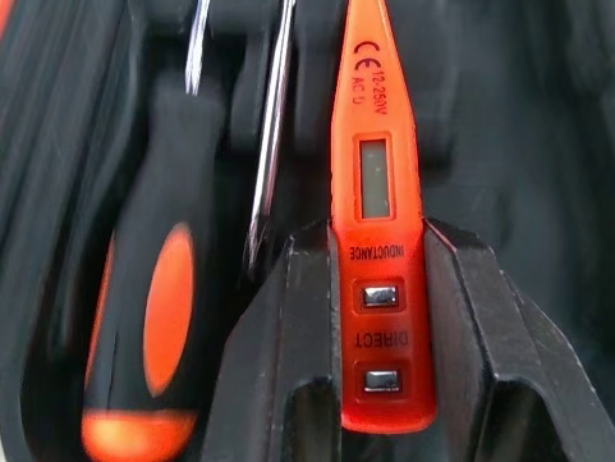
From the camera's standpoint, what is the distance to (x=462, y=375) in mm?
67

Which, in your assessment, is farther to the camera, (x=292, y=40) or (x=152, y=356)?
(x=292, y=40)

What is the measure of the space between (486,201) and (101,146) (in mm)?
91

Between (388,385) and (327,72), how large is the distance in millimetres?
75

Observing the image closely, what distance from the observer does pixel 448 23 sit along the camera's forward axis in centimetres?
12.8

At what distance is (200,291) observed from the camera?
0.334ft

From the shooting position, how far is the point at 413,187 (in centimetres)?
9.4

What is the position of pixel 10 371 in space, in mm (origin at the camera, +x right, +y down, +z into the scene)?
(-52, 25, 92)

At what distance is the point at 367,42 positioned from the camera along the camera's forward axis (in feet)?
0.346

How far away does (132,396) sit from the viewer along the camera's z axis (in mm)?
93

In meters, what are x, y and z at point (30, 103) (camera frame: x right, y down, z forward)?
(-0.061, -0.028, 0.112)

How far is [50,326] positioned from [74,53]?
0.063 metres

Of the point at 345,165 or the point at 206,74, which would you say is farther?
the point at 206,74

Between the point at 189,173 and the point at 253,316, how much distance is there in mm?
51

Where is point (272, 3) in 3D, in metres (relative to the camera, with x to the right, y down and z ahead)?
(-0.009, -0.059, 0.129)

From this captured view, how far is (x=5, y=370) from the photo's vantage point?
0.304 ft

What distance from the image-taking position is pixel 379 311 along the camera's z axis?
0.087 meters

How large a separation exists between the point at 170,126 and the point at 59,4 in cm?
4.3

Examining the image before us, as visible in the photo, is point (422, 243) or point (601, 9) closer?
point (422, 243)

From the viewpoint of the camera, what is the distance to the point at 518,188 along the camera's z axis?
0.407ft

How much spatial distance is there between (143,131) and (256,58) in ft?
0.110
